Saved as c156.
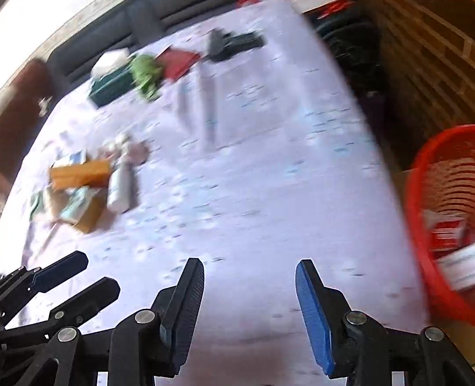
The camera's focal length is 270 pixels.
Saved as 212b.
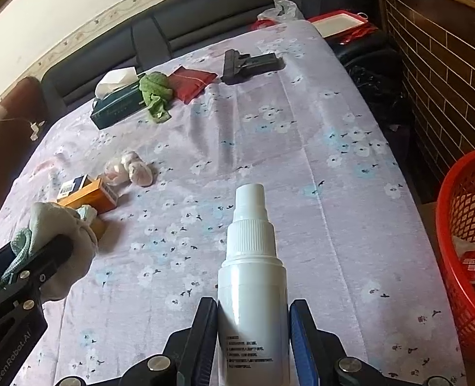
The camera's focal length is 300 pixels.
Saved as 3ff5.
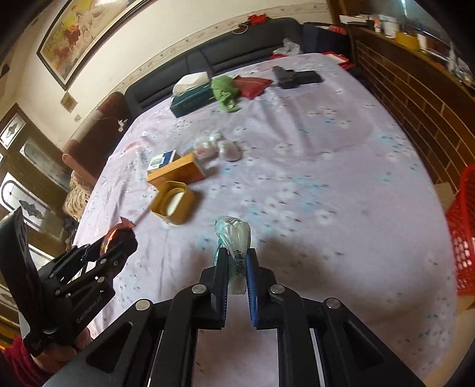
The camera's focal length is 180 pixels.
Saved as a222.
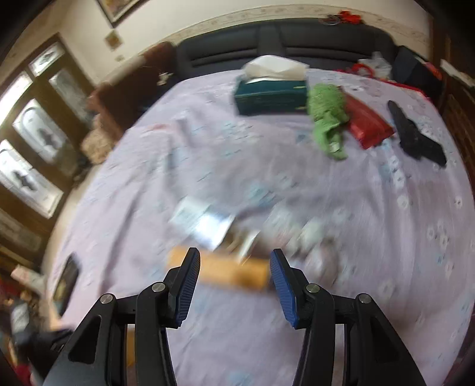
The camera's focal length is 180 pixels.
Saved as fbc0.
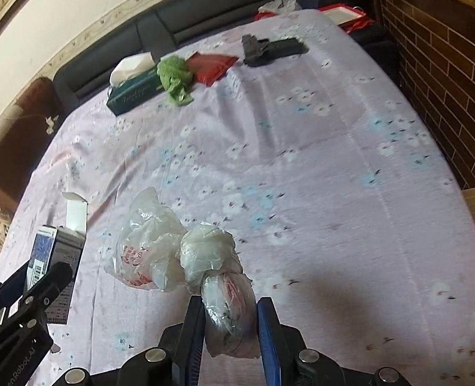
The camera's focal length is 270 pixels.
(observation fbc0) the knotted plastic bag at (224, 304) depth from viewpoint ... 10.2cm
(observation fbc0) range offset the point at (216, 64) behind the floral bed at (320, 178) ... 21.5cm
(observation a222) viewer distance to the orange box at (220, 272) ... 15.2cm
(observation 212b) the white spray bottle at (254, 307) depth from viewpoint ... 10.3cm
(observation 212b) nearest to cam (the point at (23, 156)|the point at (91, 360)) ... The point at (91, 360)
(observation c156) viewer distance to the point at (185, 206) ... 32.3cm
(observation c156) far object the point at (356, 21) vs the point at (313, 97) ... The point at (356, 21)
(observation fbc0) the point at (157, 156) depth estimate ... 39.7cm
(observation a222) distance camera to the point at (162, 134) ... 37.7cm
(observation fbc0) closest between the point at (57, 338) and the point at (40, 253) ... The point at (40, 253)
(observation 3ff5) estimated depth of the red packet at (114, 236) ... 15.2cm
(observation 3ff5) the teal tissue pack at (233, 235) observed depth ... 12.5cm
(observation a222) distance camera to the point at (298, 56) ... 84.0cm
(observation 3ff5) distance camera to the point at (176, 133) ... 45.1cm
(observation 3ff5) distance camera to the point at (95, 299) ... 9.2cm
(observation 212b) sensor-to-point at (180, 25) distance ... 141.0cm
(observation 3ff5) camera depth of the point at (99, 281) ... 10.5cm
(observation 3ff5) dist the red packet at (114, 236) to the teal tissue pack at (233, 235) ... 12.2cm
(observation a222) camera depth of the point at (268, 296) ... 17.0cm
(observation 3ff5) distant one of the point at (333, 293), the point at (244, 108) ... The point at (244, 108)
